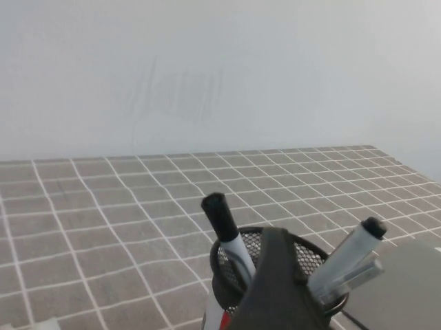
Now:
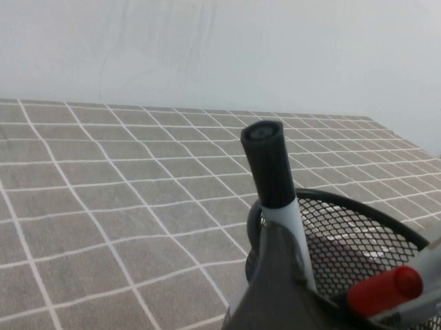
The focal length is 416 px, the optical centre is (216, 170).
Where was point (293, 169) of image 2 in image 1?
[288, 201]
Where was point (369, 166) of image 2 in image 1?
[360, 193]
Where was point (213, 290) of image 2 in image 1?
[209, 297]
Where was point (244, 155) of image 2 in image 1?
[247, 191]
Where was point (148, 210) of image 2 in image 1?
[165, 241]
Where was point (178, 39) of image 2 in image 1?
[192, 99]
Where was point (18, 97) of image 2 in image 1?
[70, 157]
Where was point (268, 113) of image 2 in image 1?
[274, 150]
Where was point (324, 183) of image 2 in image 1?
[314, 212]
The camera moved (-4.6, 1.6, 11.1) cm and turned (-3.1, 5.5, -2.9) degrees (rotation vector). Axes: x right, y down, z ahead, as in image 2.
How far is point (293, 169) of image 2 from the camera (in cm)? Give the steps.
In image 1: (288, 201)
Lens distortion: small
With the camera's turn undone = (288, 201) rotated by (3.1, -5.5, 2.9) degrees = (246, 181)
Parallax in x = 246 − 293 = -47 px
Pixels from centre = 246 − 216 = 30 px
Depth = (focal length × move right − pixels from centre × move ahead) ÷ parallax = (416 × (-4.6) − 30 × 11.1) ÷ (-47) = (-1913.6 − 333) ÷ (-47) = -2246.6 ÷ (-47) = 47.8 cm
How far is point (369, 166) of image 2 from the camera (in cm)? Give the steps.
In image 1: (360, 193)
Lens distortion: small
With the camera's turn undone = (360, 193) rotated by (3.1, -5.5, 2.9) degrees = (316, 176)
Parallax in x = 316 − 369 = -53 px
Pixels from centre = 316 − 216 = 100 px
Depth = (focal length × move right − pixels from centre × move ahead) ÷ parallax = (416 × (-4.6) − 100 × 11.1) ÷ (-53) = (-1913.6 − 1110) ÷ (-53) = -3023.6 ÷ (-53) = 57.0 cm
